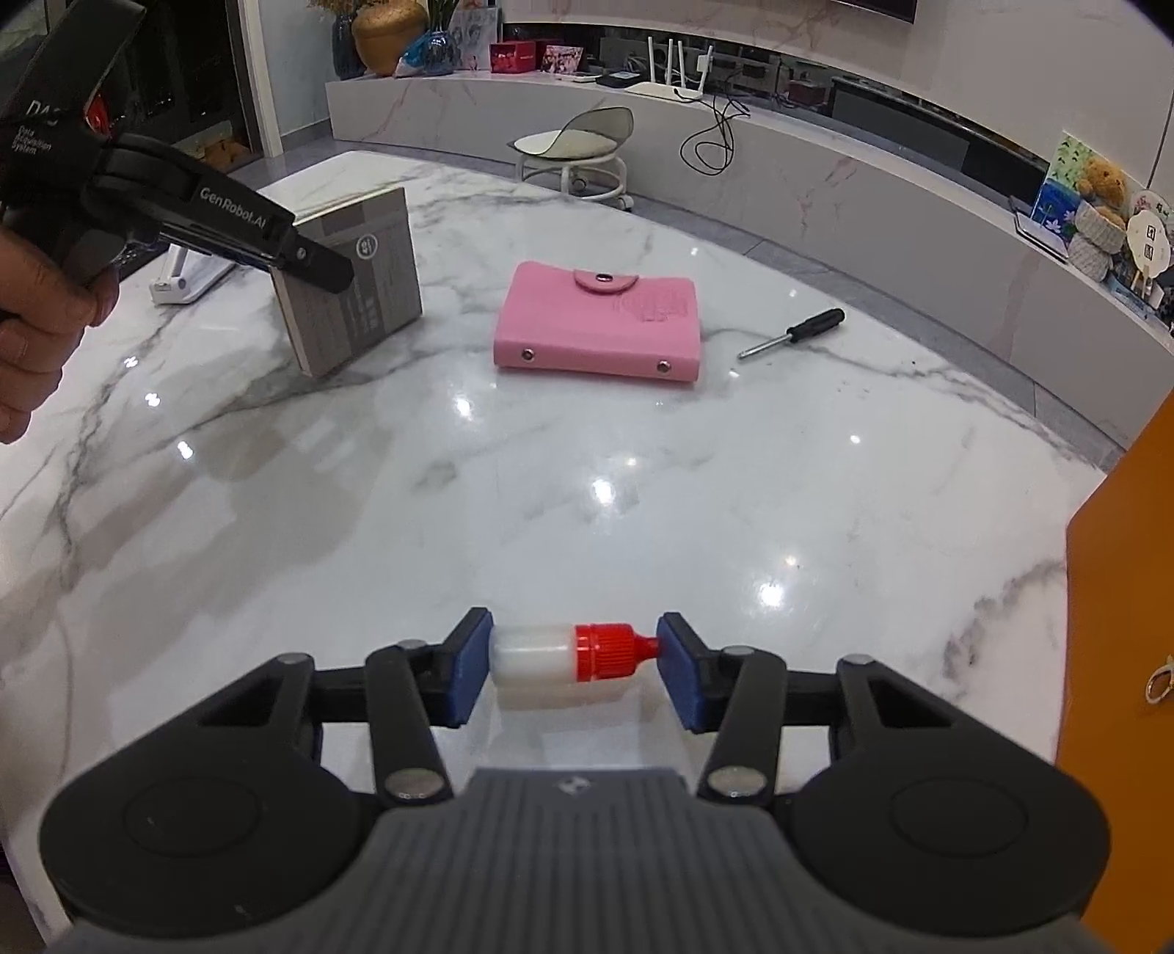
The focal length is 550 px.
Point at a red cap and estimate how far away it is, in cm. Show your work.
Pixel: (609, 650)
Opposite edges: (615, 623), (618, 677)
Apparent size = √((618 − 615)² + (677 − 623)²) = 54 px
Physical size ≈ 1.3 cm
Distance = focal length × physical size ÷ apparent size = 550 × 1.3 ÷ 54 = 13.2 cm
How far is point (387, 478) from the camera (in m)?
0.227
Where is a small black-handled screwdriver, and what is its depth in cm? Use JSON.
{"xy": [833, 316], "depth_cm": 30.0}
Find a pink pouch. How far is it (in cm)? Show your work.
Pixel: (560, 319)
Opposite edges: (499, 312), (699, 329)
Apparent size = √((699 − 499)² + (329 − 312)²) = 201 px
Physical size ≈ 10.0 cm
Distance = focal length × physical size ÷ apparent size = 550 × 10.0 ÷ 201 = 27.4 cm
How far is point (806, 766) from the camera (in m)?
0.154
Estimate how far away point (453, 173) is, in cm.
46.5
